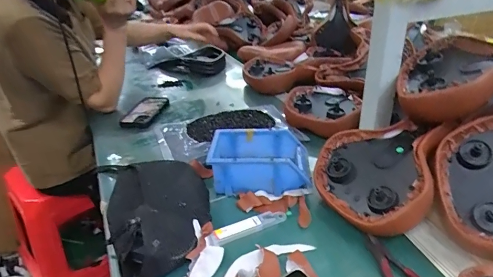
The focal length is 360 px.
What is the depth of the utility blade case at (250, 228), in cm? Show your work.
Edge pixels: (206, 242), (285, 213)
Actual size ≈ 12.8 cm
Size in the image = √((285 - 206)² + (242 - 213)²) = 84 px
Depth = focal length × actual size / size in the image = 360 × 12.8 / 84 = 54.9 cm
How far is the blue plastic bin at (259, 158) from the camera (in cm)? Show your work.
Edge pixels: (206, 163), (308, 160)
Actual size ≈ 18.7 cm
Size in the image = √((308 - 206)² + (163 - 160)²) = 102 px
Depth = focal length × actual size / size in the image = 360 × 18.7 / 102 = 66.0 cm
